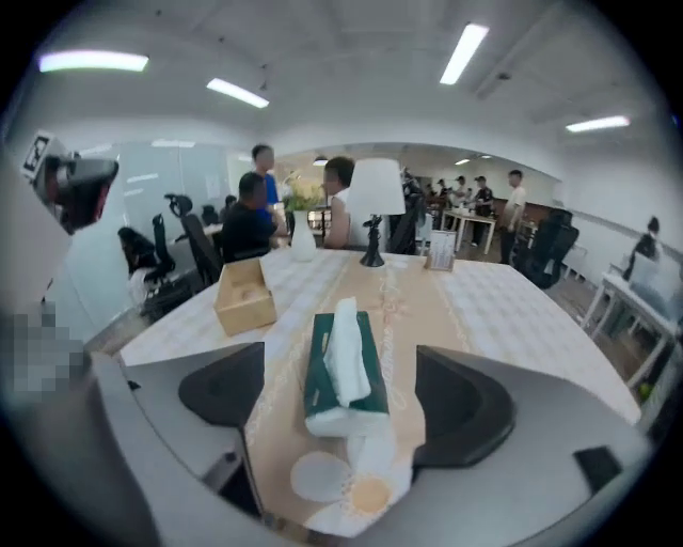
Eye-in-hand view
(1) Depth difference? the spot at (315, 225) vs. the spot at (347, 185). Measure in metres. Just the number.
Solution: 3.424
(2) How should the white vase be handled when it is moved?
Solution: Gently, keeping it upright
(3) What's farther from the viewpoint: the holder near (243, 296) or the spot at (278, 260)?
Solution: spot at (278, 260)
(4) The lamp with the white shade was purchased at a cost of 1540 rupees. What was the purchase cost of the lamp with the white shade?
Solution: The lamp with the white shade cost 1540 rupees.
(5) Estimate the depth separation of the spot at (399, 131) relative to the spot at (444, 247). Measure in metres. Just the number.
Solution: 2.060
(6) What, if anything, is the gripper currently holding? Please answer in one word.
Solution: Nothing
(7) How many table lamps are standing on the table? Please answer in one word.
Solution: One
